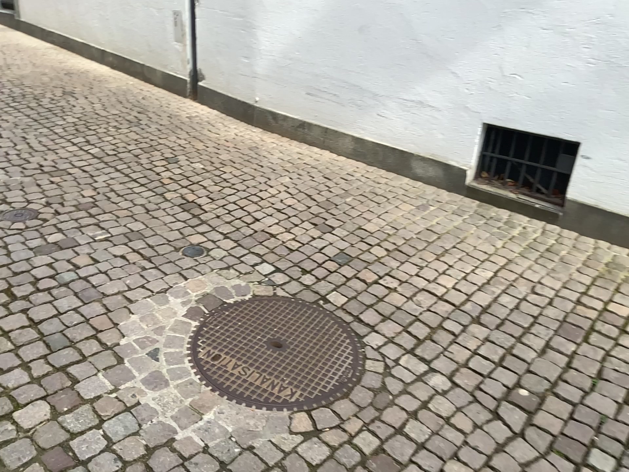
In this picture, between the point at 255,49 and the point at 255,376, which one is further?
the point at 255,49

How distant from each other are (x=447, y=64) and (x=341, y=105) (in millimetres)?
932

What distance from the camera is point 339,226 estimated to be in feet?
10.4

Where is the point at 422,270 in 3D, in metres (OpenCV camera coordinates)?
(0.61, 0.18, 2.80)

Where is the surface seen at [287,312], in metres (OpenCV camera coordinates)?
(-0.10, 0.35, 2.42)

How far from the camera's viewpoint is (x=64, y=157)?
3795mm

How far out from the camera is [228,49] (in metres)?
4.75

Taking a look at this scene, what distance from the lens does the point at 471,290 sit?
2.66 meters

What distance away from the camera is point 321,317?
2.42 m

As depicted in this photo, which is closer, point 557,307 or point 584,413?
point 584,413

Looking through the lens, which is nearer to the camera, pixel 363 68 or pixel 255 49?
pixel 363 68

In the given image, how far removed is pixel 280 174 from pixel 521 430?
2418 mm

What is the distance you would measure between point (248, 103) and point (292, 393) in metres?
3.34

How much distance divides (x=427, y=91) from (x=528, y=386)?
7.13 feet

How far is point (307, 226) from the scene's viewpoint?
124 inches

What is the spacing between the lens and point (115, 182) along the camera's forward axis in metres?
3.48

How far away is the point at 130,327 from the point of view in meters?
2.18

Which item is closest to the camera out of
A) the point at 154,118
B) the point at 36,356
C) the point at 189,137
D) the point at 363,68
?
the point at 36,356

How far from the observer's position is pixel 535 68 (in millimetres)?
3090

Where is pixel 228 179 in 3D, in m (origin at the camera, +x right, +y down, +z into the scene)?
(-0.57, -0.40, 3.67)

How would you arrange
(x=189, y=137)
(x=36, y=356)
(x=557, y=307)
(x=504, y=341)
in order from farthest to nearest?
(x=189, y=137) → (x=557, y=307) → (x=504, y=341) → (x=36, y=356)

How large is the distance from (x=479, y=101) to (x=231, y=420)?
2551 millimetres

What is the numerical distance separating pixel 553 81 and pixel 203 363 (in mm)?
2511
